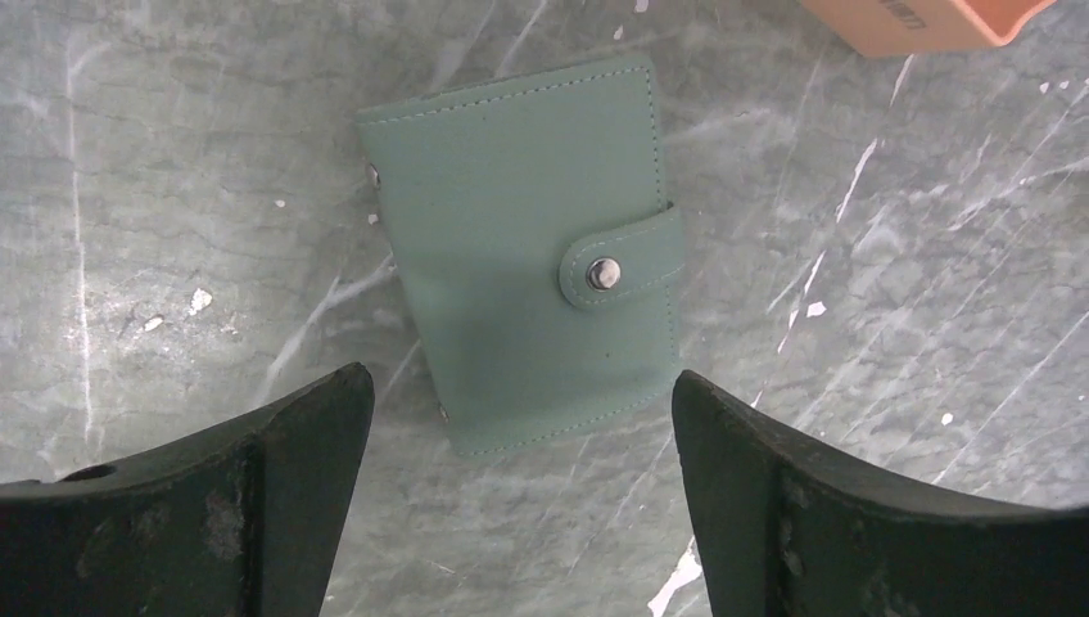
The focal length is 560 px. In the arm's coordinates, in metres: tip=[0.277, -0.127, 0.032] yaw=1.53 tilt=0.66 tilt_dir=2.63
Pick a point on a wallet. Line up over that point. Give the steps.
Wallet: pixel (531, 219)
Where the gripper would land: (507, 358)
Error right in the picture ≈ 0.005 m
Error up in the picture ≈ 0.041 m
Picture right, in the arm's axes = (cos(yaw), sin(yaw)) = (cos(1.53), sin(1.53)) = (0.041, 0.999)
Picture up, in the arm's axes = (-sin(yaw), cos(yaw)) = (-0.999, 0.041)
Move = error right × picture right + error up × picture up = 0.005 × (0.041, 0.999) + 0.041 × (-0.999, 0.041) = (-0.041, 0.007) m
Target = tip + move = (0.277, -0.127) + (-0.041, 0.007) = (0.236, -0.120) m
Length of the move = √((-0.041)² + 0.007²) = 0.042 m
Lined up already (within 0.02 m)? 0.042 ≥ 0.02, so no
